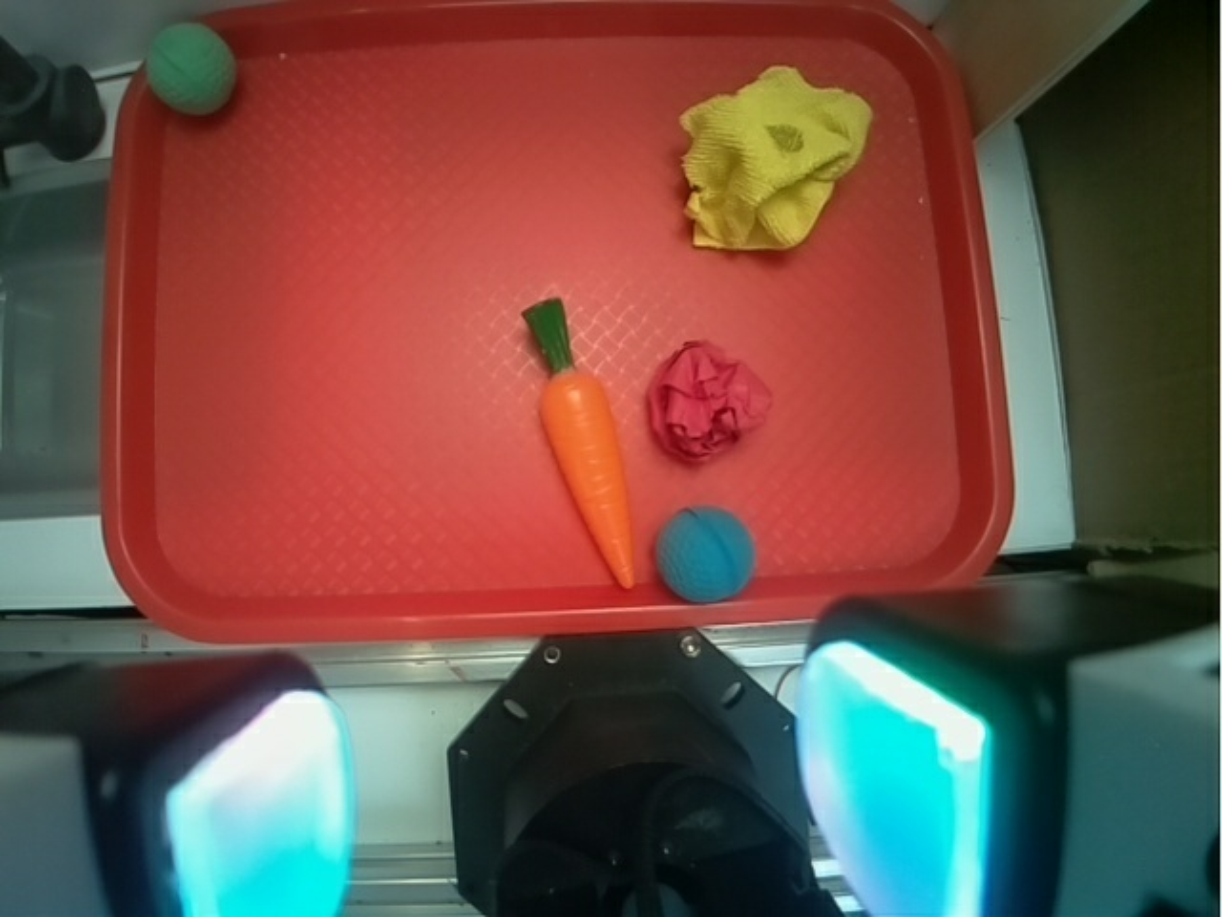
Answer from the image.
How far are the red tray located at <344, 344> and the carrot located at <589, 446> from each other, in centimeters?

Best guess: 12.1 centimeters.

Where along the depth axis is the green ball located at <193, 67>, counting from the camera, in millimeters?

Its depth is about 263 millimeters.

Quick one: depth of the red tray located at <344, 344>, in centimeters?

I'd say 28.3 centimeters.

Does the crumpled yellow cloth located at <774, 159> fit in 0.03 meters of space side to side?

No

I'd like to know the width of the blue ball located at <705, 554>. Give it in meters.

roughly 0.039 meters

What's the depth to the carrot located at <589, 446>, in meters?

0.263 meters or so.

